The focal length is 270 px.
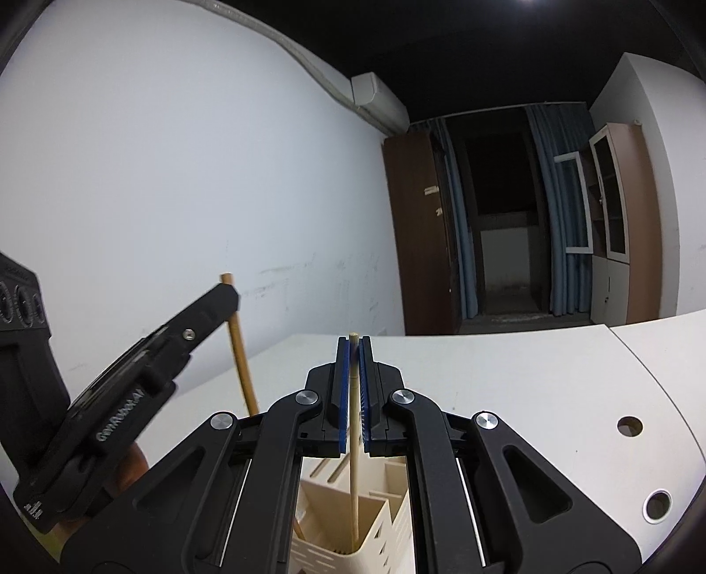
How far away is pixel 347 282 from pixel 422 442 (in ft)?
4.724

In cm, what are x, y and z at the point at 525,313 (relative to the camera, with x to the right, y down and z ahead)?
(189.1, 36.1, 250.2)

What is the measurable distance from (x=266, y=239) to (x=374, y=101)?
1405mm

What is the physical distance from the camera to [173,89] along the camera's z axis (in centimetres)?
60.5

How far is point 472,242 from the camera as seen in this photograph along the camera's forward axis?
265.7 centimetres

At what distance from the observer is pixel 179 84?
2.032ft

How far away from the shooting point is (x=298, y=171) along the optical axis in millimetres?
1179

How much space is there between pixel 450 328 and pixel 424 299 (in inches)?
12.72

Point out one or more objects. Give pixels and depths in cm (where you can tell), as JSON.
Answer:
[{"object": "utensil holder", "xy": [384, 526]}, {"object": "white wall", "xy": [155, 199], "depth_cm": 61.5}, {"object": "white table", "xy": [530, 375], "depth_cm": 46.4}]

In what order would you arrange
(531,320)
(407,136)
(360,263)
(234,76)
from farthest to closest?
(531,320) → (407,136) → (360,263) → (234,76)

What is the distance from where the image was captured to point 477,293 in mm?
2740

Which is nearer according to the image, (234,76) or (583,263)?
(234,76)

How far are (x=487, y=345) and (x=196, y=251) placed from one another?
89.6 cm

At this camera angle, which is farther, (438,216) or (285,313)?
(438,216)

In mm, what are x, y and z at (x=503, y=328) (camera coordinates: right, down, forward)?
(1442, 462, 2263)

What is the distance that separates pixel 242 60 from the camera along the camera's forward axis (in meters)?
0.841

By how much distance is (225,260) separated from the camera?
84.2 centimetres

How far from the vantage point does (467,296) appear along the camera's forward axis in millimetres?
2664
